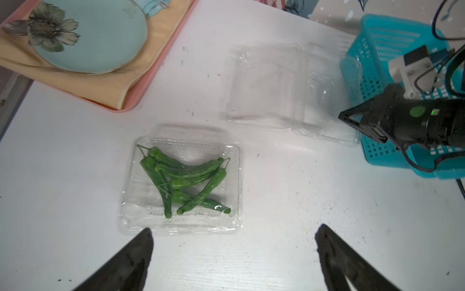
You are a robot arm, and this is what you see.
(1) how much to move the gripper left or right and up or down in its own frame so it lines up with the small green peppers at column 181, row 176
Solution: Left by 8.4 cm, down by 8.3 cm.
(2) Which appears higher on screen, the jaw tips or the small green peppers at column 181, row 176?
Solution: The small green peppers at column 181, row 176.
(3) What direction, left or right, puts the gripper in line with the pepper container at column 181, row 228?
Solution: Left.
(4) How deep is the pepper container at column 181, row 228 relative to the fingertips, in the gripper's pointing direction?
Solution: About 12.5 cm.
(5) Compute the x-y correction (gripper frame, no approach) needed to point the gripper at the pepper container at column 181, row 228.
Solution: Left by 8.6 cm, down by 16.0 cm.
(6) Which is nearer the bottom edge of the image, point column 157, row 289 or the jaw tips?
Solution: Point column 157, row 289.
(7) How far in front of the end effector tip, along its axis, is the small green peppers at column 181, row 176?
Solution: About 15.9 cm.
